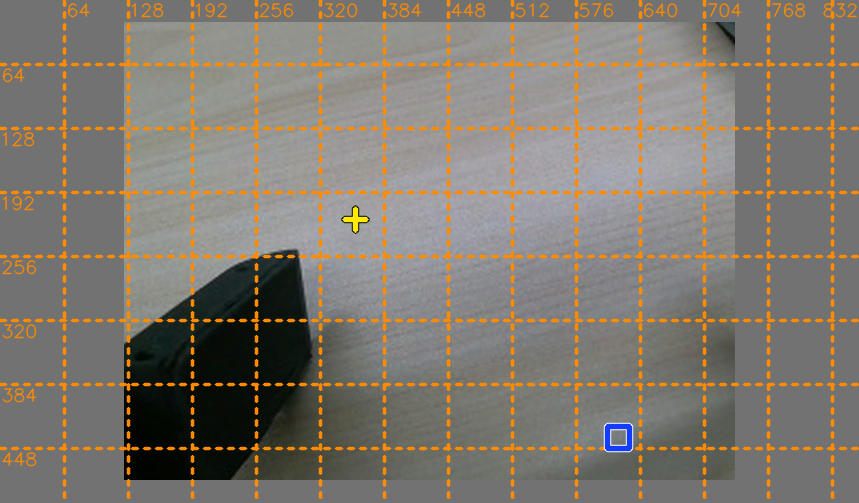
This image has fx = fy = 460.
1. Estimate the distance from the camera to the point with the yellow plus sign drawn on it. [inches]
4.5
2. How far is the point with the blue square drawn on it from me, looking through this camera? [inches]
3.4
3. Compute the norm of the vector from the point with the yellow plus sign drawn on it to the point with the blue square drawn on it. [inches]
3.0
